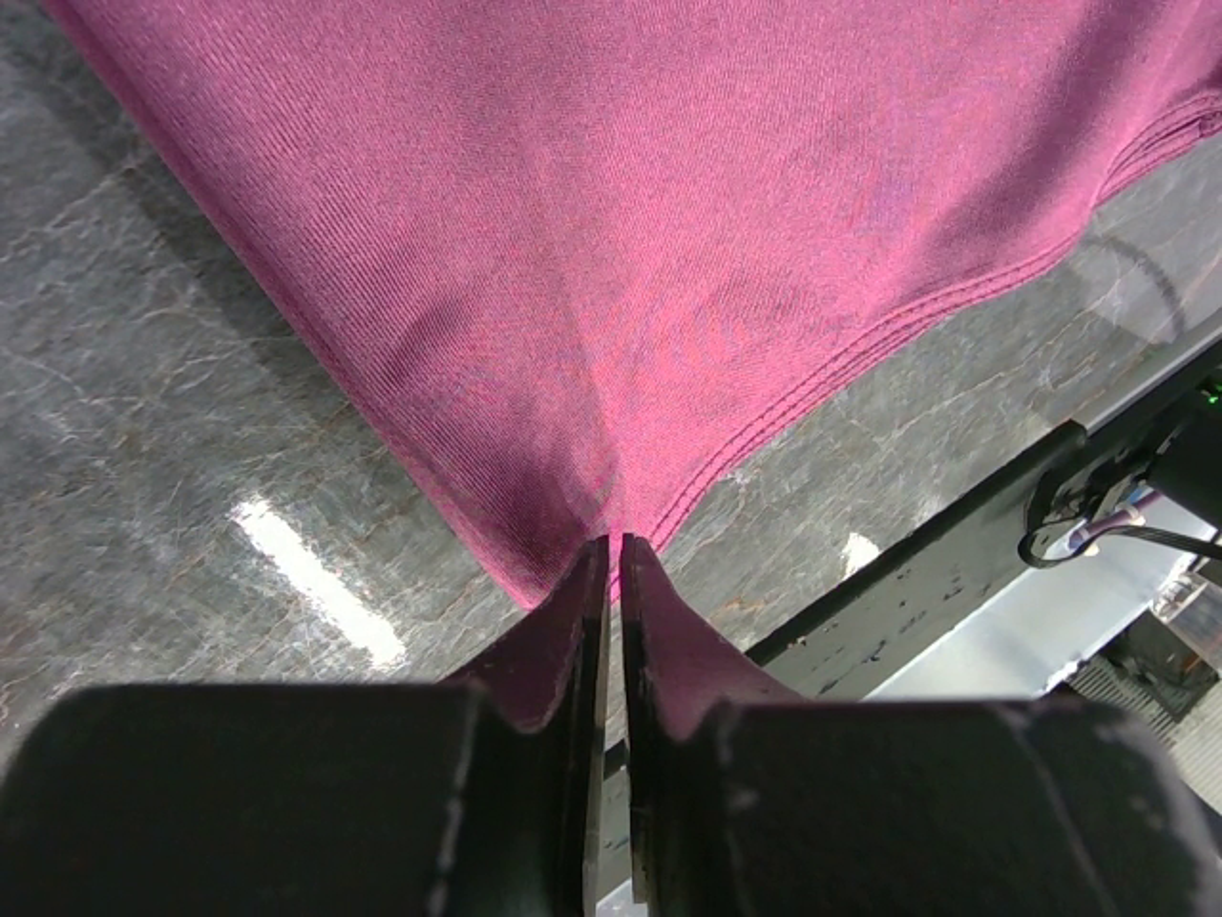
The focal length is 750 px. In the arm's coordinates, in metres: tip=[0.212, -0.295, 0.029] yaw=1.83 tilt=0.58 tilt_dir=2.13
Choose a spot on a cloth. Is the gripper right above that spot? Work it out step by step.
Cloth: pixel (583, 239)
Spot straight below the gripper: (576, 511)
Gap right in the picture: about 0.006 m
Gap up in the picture: about 0.057 m
Picture right, in the arm's axes = (cos(yaw), sin(yaw)) = (cos(1.83), sin(1.83)) = (-0.256, 0.967)
Picture up, in the arm's axes = (-sin(yaw), cos(yaw)) = (-0.967, -0.256)
Move = gap right * picture right + gap up * picture up = 0.006 * (-0.256, 0.967) + 0.057 * (-0.967, -0.256) = (-0.057, -0.009) m
New position = tip + move = (0.212, -0.295) + (-0.057, -0.009) = (0.155, -0.304) m
Distance to move = sqrt((-0.057)^2 + (-0.009)^2) = 0.058 m
Lined up (within 0.02 m)? 0.058 >= 0.02, so no
